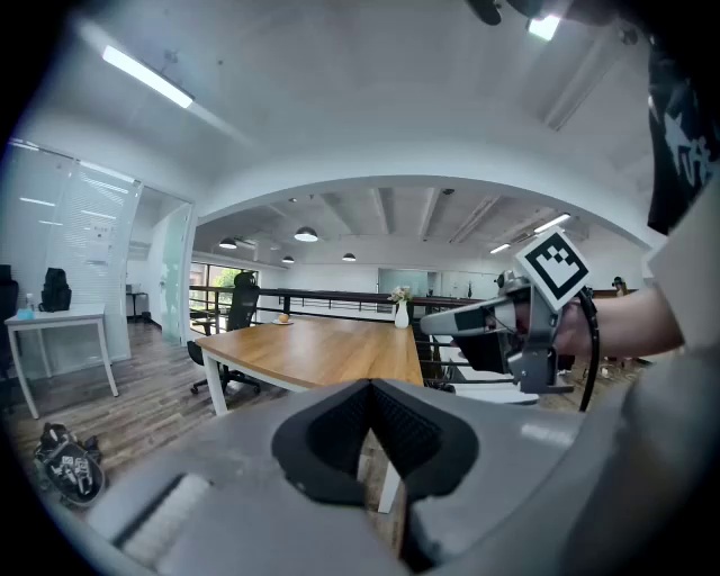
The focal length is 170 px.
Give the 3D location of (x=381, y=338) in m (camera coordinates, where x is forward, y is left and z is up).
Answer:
(0.960, -0.114, -0.276)

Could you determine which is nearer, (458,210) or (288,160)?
(288,160)

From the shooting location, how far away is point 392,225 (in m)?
6.006

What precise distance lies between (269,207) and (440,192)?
15.631ft

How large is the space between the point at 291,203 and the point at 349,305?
14.941 feet

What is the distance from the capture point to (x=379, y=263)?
689.4 centimetres

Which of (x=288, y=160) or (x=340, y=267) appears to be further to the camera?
(x=340, y=267)

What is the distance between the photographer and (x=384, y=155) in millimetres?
1443

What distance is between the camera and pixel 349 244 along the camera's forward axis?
7.108m

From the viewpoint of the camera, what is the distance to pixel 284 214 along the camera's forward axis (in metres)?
4.765

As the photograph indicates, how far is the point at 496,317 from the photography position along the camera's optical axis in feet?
0.475

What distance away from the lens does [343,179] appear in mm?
1535

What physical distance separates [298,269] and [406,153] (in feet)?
23.436

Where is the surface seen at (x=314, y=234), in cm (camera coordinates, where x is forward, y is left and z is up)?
(346.1, 102.2, 120.2)

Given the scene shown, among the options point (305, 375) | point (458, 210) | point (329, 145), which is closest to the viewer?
point (305, 375)

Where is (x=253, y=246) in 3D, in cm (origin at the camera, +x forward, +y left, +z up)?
(537.0, 387.3, 156.3)

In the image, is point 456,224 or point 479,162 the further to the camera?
point 456,224

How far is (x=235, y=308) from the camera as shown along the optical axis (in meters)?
1.496

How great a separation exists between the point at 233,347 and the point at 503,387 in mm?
2141

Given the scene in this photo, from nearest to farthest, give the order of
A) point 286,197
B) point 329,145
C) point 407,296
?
point 407,296
point 329,145
point 286,197

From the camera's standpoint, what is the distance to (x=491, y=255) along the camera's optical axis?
5.864m

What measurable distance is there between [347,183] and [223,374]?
230.4 cm

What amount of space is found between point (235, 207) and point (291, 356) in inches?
101.43
